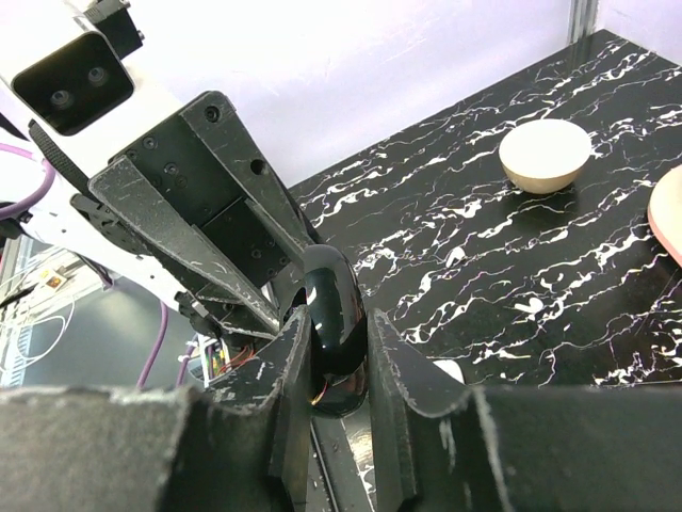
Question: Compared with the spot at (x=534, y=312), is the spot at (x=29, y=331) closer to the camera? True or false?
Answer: False.

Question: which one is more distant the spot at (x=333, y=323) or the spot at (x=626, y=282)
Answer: Of the two, the spot at (x=333, y=323) and the spot at (x=626, y=282), the farther is the spot at (x=626, y=282).

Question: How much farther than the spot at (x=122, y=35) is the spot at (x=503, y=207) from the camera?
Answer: The extra depth of the spot at (x=503, y=207) over the spot at (x=122, y=35) is 16.7 inches.

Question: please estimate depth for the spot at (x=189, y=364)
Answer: The camera's distance to the spot at (x=189, y=364) comes out to 24.6 inches.

